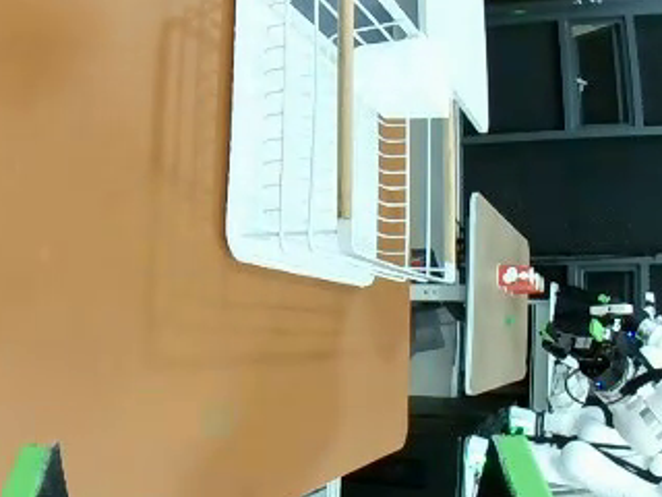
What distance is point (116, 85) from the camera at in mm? 584 millimetres
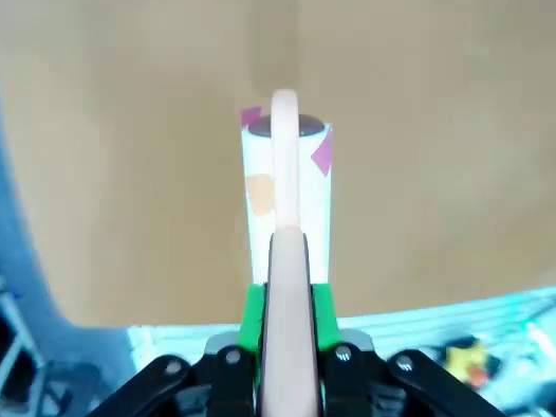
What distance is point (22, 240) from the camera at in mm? 1397 millimetres
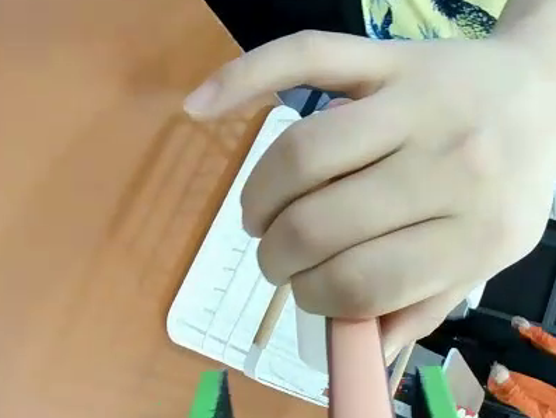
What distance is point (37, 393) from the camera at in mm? 416 millimetres
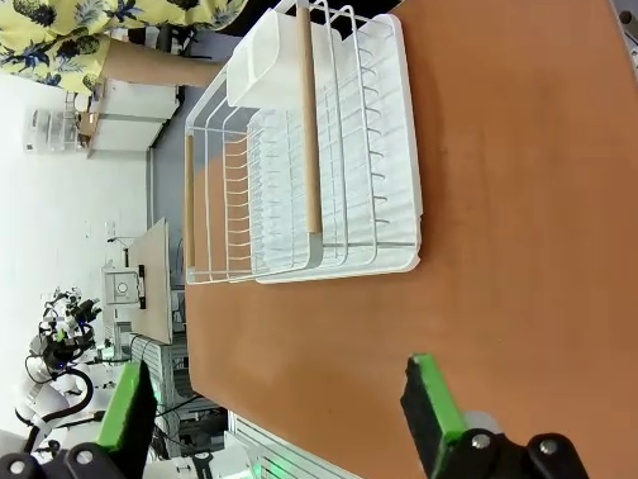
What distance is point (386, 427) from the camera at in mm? 524 millimetres
